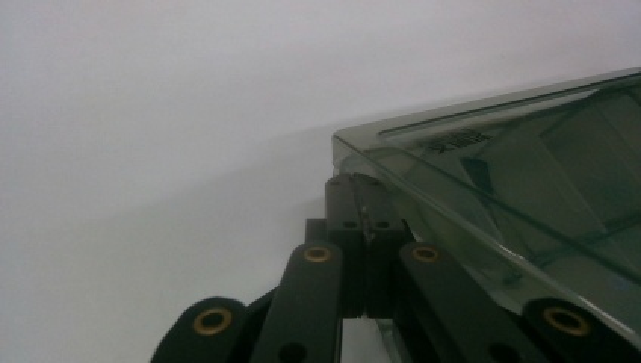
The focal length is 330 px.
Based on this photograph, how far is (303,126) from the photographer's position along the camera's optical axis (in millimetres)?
182

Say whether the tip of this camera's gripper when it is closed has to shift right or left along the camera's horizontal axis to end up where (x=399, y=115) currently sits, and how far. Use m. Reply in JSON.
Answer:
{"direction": "right", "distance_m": 0.038}

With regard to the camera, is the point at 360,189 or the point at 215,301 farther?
the point at 360,189

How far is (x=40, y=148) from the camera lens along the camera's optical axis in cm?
15.0

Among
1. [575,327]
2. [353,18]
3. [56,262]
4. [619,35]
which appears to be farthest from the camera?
[619,35]

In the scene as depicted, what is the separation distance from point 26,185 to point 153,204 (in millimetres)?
54

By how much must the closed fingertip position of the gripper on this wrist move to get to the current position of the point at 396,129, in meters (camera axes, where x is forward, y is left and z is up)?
(0.084, -0.036, 0.038)

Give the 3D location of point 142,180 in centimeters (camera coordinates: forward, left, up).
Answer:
(15.2, 8.2, 0.0)

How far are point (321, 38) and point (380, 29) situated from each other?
46 millimetres

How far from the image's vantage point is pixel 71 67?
0.172 metres

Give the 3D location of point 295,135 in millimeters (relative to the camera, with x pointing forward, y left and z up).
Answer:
(178, 13, 25)

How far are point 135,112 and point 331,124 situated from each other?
10.3 centimetres

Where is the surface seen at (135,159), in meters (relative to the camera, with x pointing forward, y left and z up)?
(0.156, 0.088, 0.010)

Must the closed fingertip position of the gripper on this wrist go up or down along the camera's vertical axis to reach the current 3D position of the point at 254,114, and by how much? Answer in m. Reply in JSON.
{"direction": "up", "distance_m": 0.043}

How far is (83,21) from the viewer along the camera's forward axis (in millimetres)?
186

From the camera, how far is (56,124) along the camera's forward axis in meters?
0.156

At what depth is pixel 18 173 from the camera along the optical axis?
0.143m

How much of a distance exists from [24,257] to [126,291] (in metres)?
0.042

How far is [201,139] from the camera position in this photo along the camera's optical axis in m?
0.167

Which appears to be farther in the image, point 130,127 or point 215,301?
point 130,127

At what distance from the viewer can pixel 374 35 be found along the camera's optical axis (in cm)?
22.6

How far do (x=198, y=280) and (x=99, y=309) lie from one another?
0.123 ft

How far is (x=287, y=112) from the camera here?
18.4 centimetres

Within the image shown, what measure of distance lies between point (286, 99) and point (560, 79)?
20.7 cm

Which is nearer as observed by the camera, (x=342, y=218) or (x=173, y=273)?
(x=342, y=218)

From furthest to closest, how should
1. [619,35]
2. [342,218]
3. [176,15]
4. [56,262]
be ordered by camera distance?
[619,35] → [176,15] → [56,262] → [342,218]

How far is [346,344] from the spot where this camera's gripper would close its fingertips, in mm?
66
